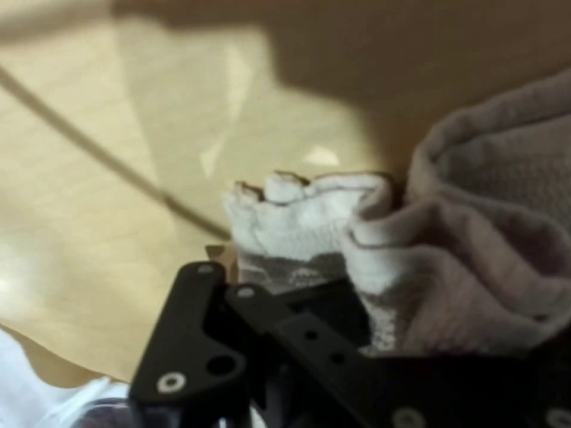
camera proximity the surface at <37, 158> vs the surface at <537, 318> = surface at <537, 318>
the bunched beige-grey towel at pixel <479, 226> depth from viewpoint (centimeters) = 11.0
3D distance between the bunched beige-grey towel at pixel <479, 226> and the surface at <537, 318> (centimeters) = 2.5
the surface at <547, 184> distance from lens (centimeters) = 11.5
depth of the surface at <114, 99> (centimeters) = 11.7
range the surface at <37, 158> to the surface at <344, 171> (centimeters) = 9.1
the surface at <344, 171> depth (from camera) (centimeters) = 12.6
